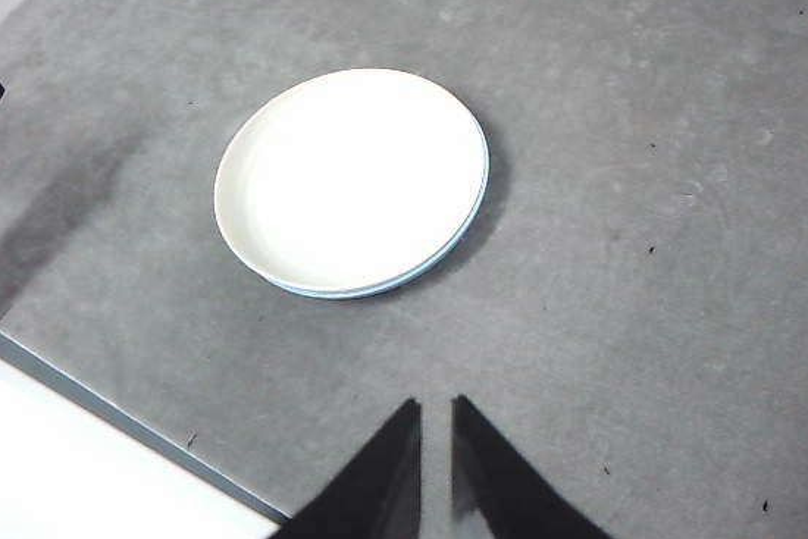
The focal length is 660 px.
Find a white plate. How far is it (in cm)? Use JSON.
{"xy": [351, 182], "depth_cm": 50.8}
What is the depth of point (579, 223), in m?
0.458
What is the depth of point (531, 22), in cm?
56.8
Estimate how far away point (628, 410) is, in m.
0.389
